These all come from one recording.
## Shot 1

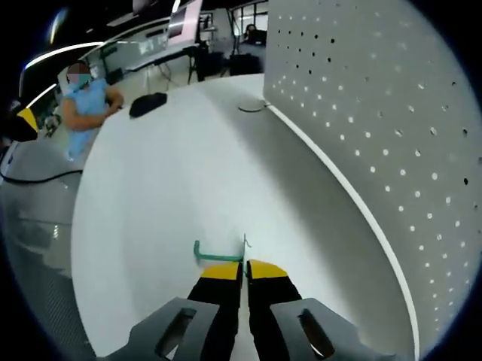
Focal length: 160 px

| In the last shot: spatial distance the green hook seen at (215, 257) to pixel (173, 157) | 14 cm |
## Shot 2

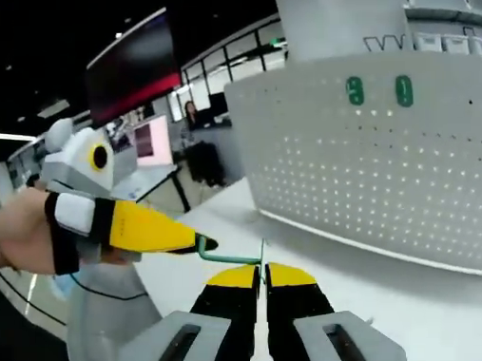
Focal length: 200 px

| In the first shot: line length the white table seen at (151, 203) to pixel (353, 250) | 23 cm |
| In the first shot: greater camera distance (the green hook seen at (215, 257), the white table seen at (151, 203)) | the white table |
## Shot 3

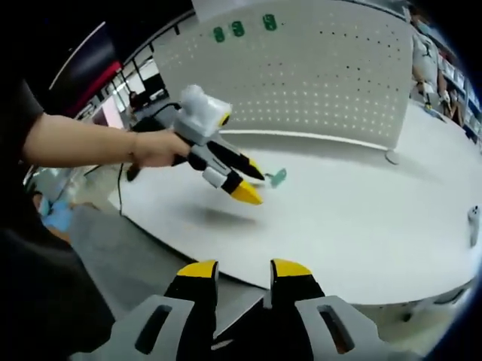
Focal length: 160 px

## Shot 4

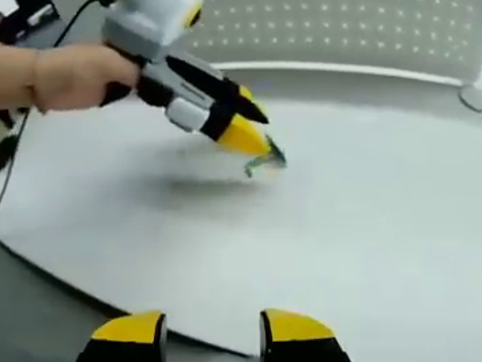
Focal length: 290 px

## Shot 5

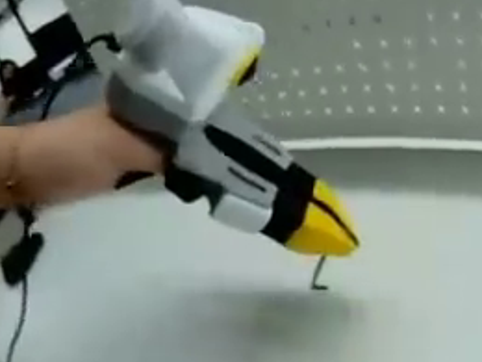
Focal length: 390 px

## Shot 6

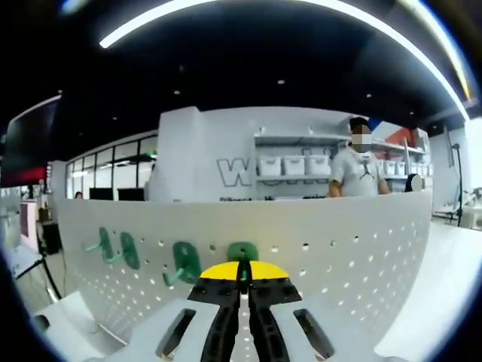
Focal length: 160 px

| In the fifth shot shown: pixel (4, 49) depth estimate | 468 cm |
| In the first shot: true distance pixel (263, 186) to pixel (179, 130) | 17 cm |
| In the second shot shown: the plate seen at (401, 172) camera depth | 24 cm |
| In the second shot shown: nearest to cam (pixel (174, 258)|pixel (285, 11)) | pixel (174, 258) |
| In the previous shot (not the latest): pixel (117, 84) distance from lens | 20 cm |
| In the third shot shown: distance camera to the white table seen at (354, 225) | 22 cm |
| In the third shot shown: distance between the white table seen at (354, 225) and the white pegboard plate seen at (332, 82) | 30 cm |
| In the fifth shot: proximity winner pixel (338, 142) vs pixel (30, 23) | pixel (338, 142) |
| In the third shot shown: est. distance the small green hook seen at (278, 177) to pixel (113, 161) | 30 cm |
